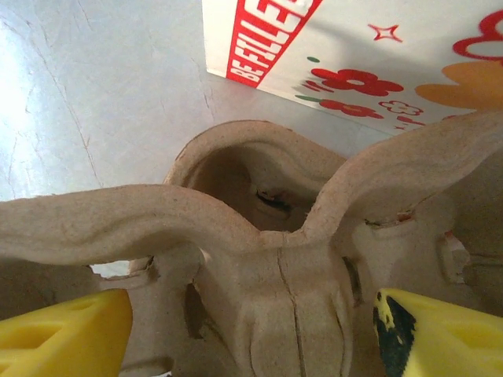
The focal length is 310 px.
Is the gripper pointing at the carrier @ [267, 236] tightly enough, meaning within 11 millimetres? no
How far from the camera would you say the carrier @ [267, 236] is in mm? Number only. 85
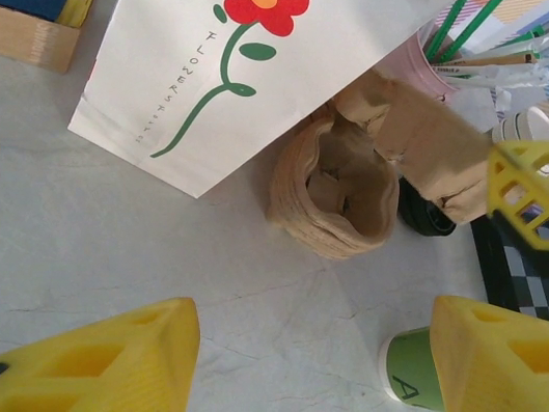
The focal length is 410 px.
How far from the camera would you say the carrier @ [332, 189] is in mm? Number only. 386
